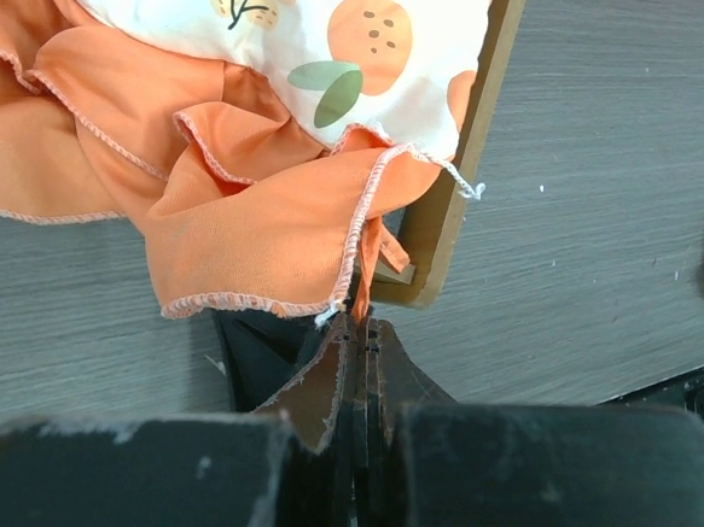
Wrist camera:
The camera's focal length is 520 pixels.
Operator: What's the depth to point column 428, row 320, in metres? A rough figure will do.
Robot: About 0.37m.
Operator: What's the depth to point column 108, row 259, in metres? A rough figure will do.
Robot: About 0.29m.
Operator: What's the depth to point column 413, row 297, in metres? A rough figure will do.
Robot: About 0.25m.
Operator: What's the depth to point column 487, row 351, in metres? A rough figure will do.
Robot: About 0.39m.
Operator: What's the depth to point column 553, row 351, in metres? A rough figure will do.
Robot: About 0.42m.
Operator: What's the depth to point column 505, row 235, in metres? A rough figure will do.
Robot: About 0.40m.
